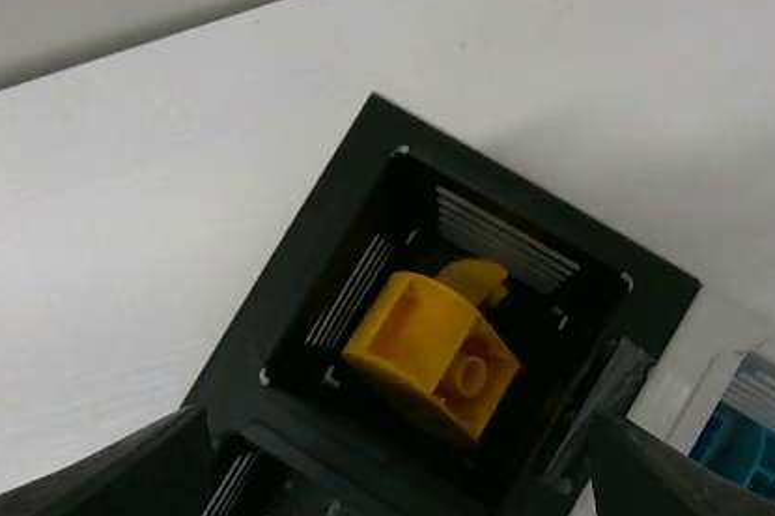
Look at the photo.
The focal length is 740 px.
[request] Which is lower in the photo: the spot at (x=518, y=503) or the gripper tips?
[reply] In the photo, the spot at (x=518, y=503) appears lower than the gripper tips.
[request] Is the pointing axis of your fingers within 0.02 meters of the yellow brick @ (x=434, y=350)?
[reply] No
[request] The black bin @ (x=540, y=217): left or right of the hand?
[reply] From what I can see, right.
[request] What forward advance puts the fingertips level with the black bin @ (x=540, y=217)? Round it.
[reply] Roughly 7 centimeters.
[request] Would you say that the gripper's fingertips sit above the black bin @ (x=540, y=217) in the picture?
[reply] No.
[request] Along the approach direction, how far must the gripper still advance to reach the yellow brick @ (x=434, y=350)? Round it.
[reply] 5 centimeters along the approach axis.
